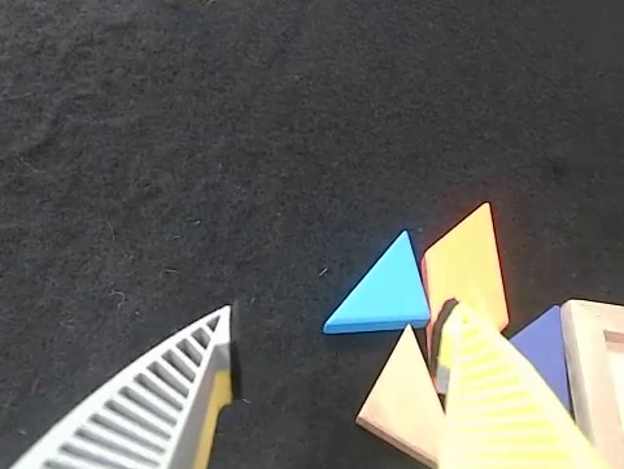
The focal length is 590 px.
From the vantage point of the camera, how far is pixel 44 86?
0.745 feet

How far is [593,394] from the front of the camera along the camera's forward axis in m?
0.185

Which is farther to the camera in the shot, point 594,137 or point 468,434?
point 594,137

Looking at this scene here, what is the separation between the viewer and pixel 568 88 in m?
0.267

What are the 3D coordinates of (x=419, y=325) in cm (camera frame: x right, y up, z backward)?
(3.4, -2.9, -19.2)

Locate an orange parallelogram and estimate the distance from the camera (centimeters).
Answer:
[470,266], 20.2 centimeters

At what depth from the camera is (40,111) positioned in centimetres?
22.1

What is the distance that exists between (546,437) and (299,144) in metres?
0.156

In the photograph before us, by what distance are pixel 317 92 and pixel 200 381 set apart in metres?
0.165

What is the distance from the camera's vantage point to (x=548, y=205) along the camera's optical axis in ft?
0.765

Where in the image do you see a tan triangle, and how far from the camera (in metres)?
[405, 396], 0.178 metres

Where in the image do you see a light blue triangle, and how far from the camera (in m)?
[382, 295], 0.192 m

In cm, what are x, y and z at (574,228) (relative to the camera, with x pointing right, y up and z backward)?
(9.7, 0.3, -23.0)

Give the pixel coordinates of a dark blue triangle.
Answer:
(542, 352)

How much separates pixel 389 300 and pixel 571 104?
13.5cm

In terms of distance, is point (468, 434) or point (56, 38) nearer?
point (468, 434)

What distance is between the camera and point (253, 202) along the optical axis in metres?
0.214

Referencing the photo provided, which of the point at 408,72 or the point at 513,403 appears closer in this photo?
the point at 513,403

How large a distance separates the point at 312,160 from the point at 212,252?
0.056m

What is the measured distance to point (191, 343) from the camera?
4.56 inches

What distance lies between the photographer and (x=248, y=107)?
23.7 cm
